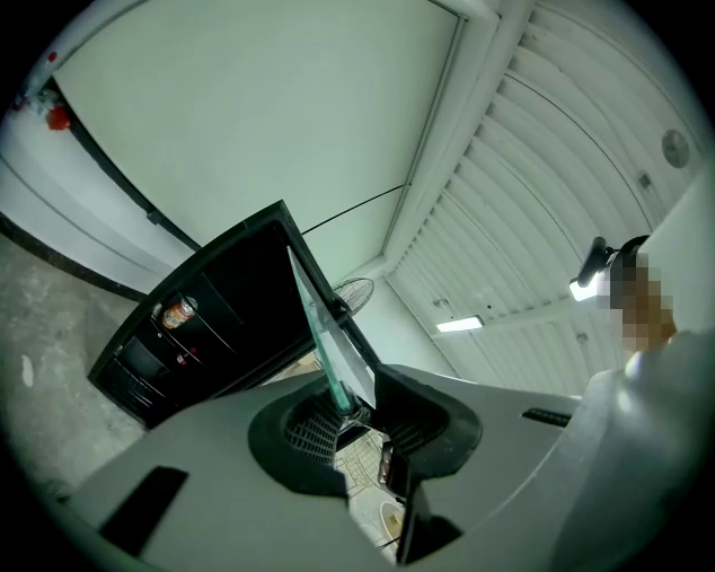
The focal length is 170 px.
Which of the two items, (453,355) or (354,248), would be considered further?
(453,355)

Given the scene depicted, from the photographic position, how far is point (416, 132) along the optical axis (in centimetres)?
115.0

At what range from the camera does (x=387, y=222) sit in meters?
2.410

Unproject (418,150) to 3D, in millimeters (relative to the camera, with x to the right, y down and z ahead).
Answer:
(606, -1338, 1356)

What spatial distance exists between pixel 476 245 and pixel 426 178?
1.028 metres

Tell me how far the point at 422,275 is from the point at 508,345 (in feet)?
6.546

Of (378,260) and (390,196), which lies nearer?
(390,196)

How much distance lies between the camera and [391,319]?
4.031 meters

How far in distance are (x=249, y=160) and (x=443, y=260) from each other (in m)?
2.694

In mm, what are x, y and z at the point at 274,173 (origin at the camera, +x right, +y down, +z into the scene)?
(-496, -674, 845)

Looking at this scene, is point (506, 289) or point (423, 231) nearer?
point (506, 289)

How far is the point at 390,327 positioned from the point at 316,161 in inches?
144.76

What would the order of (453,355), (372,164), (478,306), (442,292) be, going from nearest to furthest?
(372,164)
(478,306)
(442,292)
(453,355)

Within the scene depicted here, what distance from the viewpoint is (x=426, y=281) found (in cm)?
327.7

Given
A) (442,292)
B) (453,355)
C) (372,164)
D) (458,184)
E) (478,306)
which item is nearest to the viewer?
(372,164)

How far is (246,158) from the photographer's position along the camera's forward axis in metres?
0.663

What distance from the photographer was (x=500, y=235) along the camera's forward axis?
1495 millimetres

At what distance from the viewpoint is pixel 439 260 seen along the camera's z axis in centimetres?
261.3

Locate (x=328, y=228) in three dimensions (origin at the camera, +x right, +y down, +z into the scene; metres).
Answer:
(-0.296, -0.593, 1.682)

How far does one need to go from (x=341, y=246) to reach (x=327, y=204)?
81.3 cm

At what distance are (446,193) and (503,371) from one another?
3.267 meters

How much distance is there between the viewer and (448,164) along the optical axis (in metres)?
1.413

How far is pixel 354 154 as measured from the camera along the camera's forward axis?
3.501 ft
